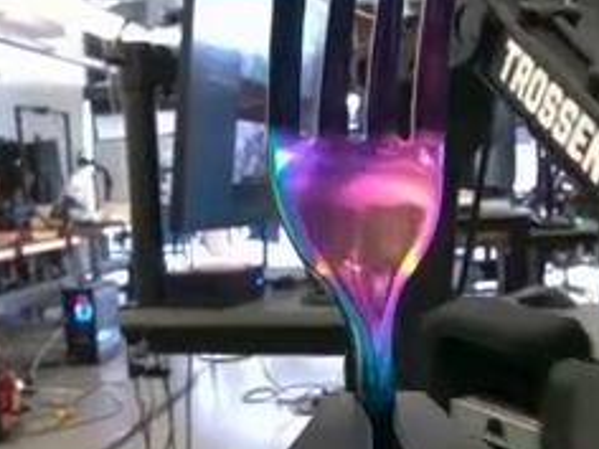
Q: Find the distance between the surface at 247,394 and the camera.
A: Looks like 165.2 in.
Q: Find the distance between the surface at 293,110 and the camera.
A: Looks like 4.2 in.
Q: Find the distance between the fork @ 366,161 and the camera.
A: Looks like 4.2 in.
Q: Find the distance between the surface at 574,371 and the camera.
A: Looks like 7.1 in.
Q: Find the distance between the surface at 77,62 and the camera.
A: Looks like 223.4 in.
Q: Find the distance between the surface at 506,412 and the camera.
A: Looks like 7.6 in.
